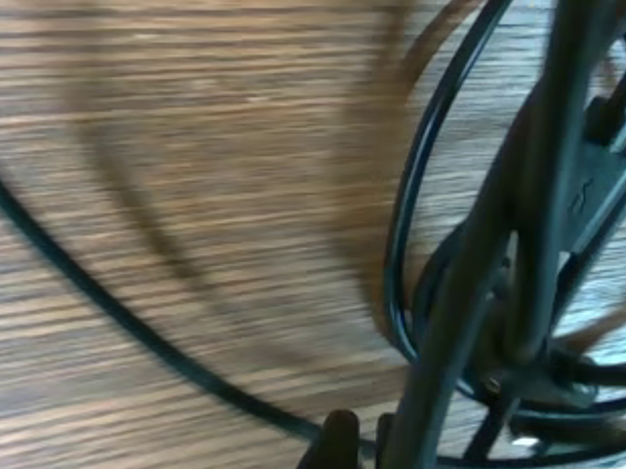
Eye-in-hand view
Estimate depth: point <285, 193>. Measure in centimetres. Round it.
11

Compute the depth of point <435, 218> in camera coordinates. Measure in centimetres. Round it.
12

I'd like to know the distance between point <273, 250> and point <326, 88>. Measure in centimetres. Round it.
3

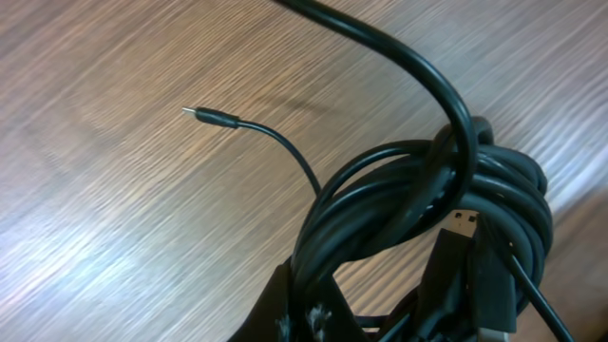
Estimate depth: point <86, 104>. Measure in centimetres. Round it.
23

Compute the depth of point <158, 290> in camera coordinates. Measure in centimetres. Round it.
23

I'd like to know the distance between point <158, 290> and point <465, 123>. Measure in centimetres. Round it.
24

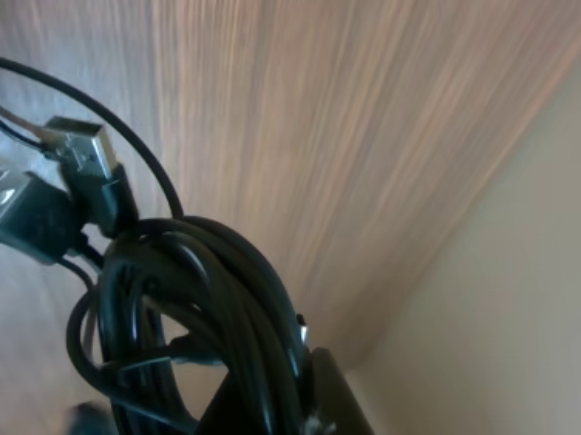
Estimate depth: point <82, 96>. Measure in centimetres. Round it.
22

Compute the depth of point <300, 207> in camera coordinates. Measure in centimetres. Round it.
40

I'd like to know the distance between point <555, 230> and point <300, 207>. Measure in centimetres. Round it.
31

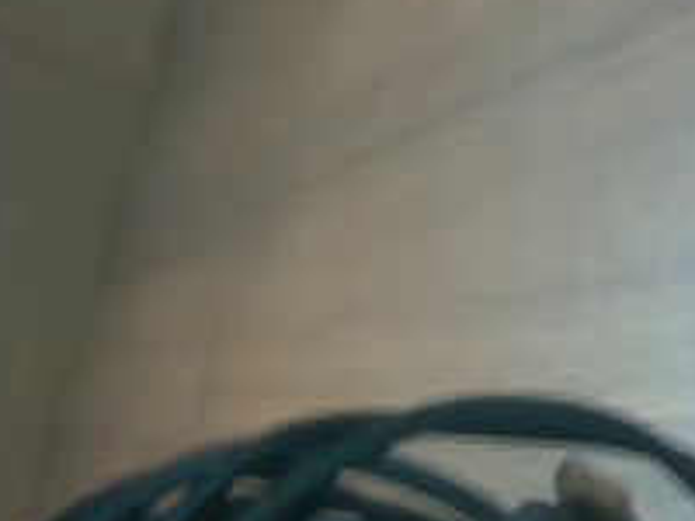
Estimate depth: point <8, 474>. Measure in centimetres. Round it.
82

Compute the depth of point <331, 210> in camera coordinates. Measure in centimetres. Round it.
56

I'd like to know the distance between point <599, 57> and point <529, 442>. Measure in centimetres. Round it.
15

